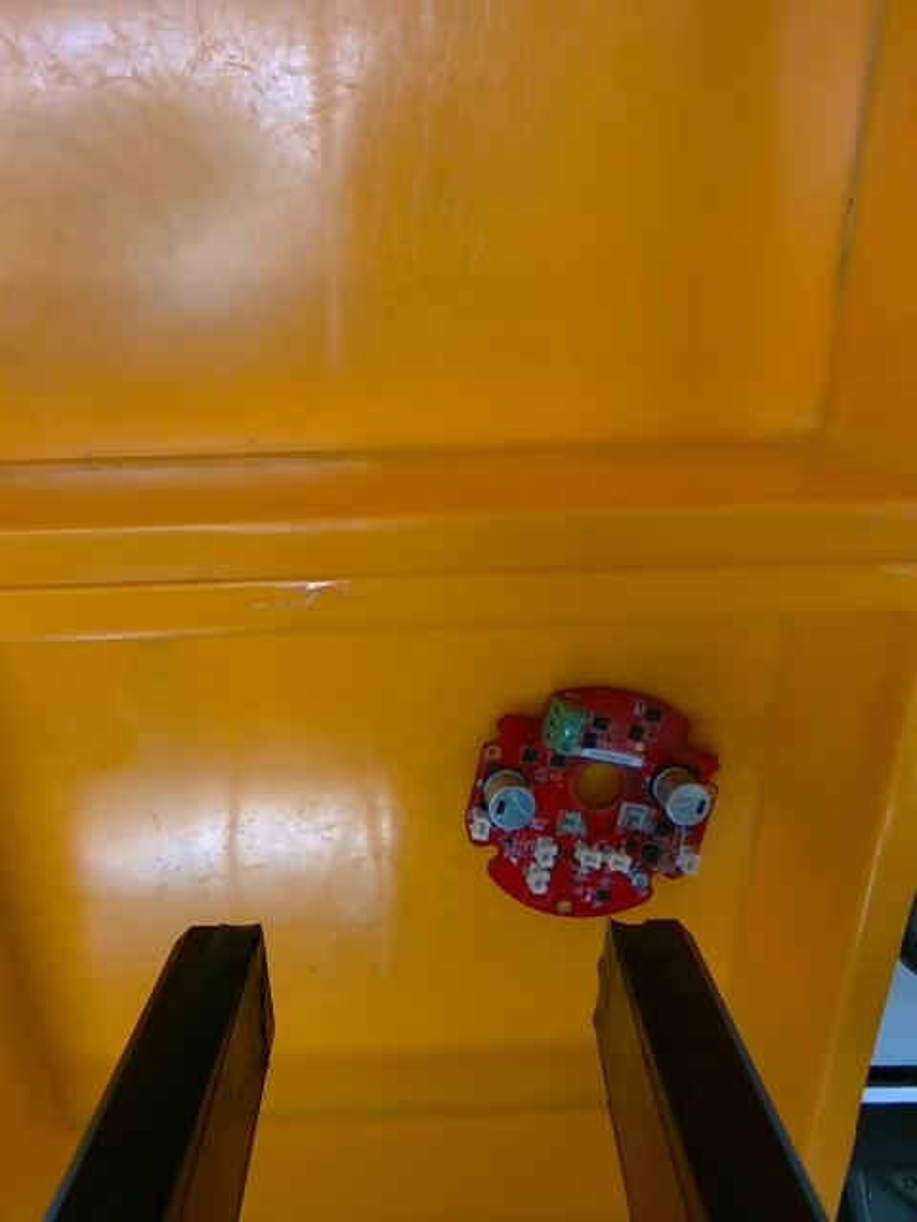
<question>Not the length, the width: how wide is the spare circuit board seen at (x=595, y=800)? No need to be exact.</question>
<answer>~9 centimeters.</answer>
